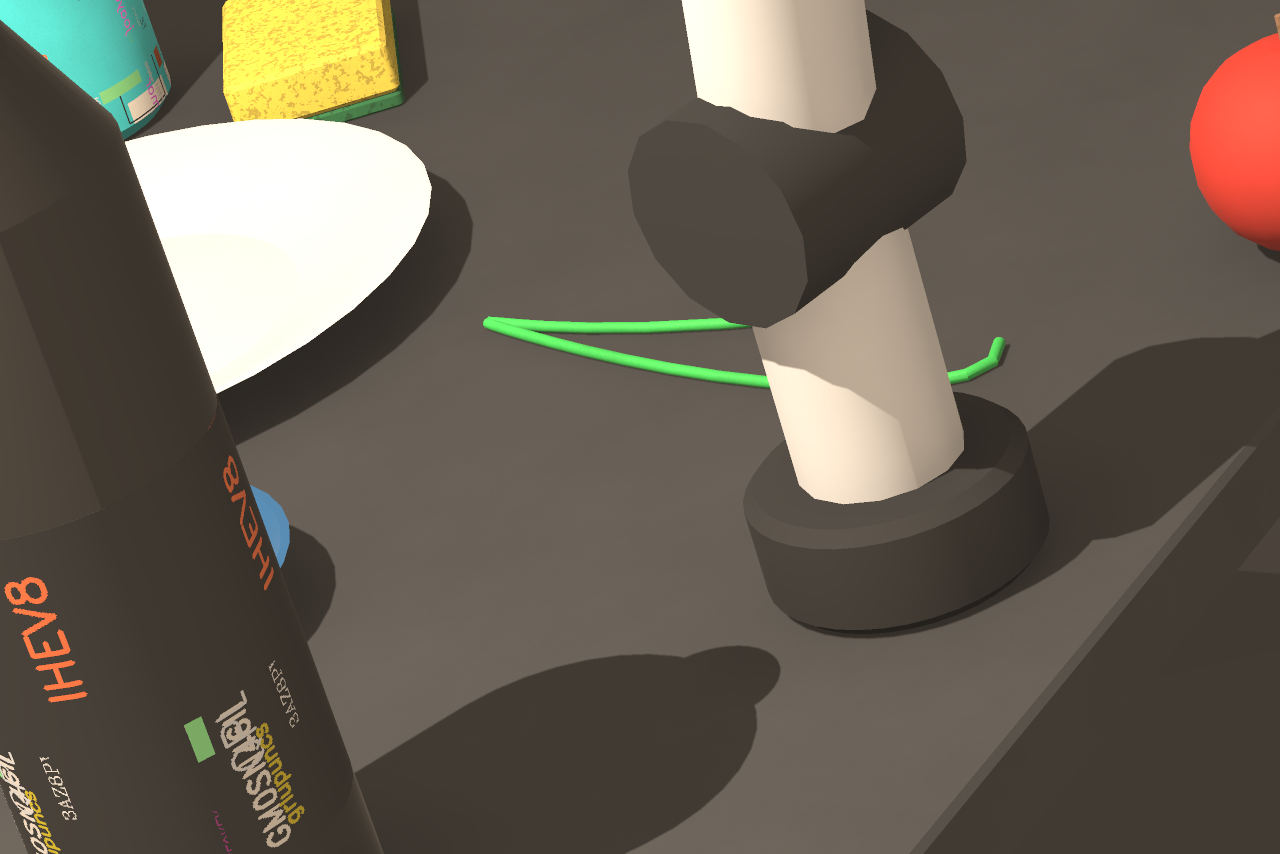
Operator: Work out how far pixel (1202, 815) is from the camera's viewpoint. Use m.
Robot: 2.39 meters from the camera.
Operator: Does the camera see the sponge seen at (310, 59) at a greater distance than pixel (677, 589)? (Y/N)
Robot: Y
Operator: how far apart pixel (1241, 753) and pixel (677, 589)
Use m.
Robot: About 1.24 meters, straight-line.
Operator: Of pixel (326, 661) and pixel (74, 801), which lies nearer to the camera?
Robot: I'd say pixel (74, 801).
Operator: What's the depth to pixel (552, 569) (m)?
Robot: Depth: 1.28 meters.
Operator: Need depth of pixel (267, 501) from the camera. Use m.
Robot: 1.32 meters.
